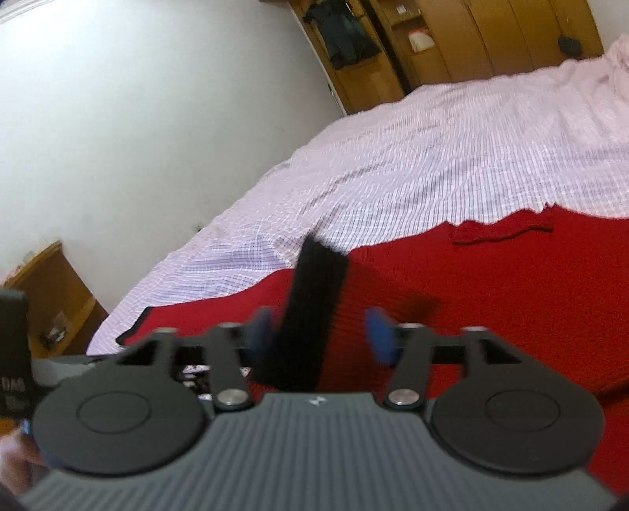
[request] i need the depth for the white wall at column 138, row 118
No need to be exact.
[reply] It's about 165 centimeters away.
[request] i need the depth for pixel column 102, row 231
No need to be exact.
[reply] It's about 150 centimeters away.
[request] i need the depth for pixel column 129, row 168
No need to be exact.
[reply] It's about 164 centimeters away.
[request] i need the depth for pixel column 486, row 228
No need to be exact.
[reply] It's about 29 centimeters away.
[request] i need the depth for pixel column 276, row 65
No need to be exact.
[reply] It's about 273 centimeters away.
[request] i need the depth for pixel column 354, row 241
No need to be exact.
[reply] It's about 40 centimeters away.
